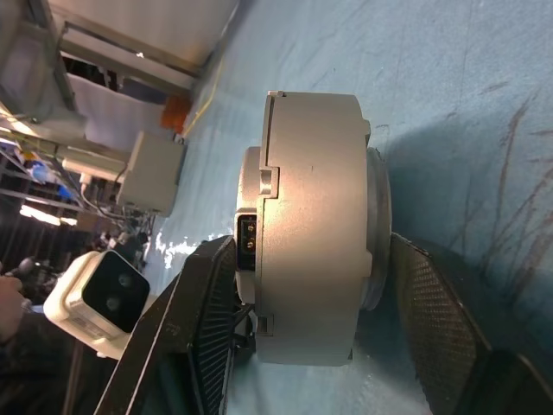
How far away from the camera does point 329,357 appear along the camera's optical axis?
0.10 meters

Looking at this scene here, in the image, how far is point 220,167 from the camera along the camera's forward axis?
467 millimetres

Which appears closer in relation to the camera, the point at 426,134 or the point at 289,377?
the point at 426,134

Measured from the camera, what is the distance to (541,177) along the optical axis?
90 millimetres

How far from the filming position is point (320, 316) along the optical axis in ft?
0.29

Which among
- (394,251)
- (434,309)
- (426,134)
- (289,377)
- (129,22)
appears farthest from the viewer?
(129,22)

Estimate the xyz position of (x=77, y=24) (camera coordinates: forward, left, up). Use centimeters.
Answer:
(87.2, 50.7, 47.7)

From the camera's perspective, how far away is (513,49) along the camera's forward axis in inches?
4.21

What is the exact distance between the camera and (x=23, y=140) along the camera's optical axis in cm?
90.4

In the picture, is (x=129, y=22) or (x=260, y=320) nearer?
(x=260, y=320)

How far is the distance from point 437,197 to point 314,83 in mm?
155

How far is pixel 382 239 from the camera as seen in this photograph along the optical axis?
0.10 m

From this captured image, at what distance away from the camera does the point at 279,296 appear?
0.09m

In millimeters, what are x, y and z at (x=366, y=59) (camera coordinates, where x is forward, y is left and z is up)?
(188, -52, 83)

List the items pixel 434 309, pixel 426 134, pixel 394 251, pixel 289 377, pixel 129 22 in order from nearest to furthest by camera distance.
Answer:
pixel 434 309 < pixel 394 251 < pixel 426 134 < pixel 289 377 < pixel 129 22

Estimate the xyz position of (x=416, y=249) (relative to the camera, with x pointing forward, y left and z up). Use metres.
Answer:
(0.085, -0.036, -0.010)

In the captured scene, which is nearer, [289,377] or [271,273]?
[271,273]

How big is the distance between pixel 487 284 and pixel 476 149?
4.3 centimetres

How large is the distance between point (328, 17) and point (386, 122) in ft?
0.46

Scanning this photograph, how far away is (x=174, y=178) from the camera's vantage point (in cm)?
78.3

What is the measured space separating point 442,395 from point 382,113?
124 mm

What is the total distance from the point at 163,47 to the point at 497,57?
0.95 metres

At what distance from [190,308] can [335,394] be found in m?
0.10
